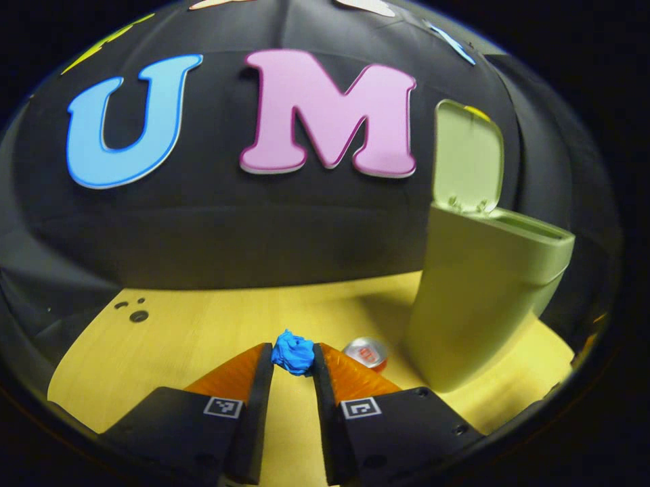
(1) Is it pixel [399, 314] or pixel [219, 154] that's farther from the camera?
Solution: pixel [399, 314]
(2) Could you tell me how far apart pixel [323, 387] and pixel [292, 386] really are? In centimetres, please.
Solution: about 26 cm
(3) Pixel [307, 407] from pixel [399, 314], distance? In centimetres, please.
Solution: about 31 cm
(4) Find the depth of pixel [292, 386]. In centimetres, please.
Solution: about 26 cm
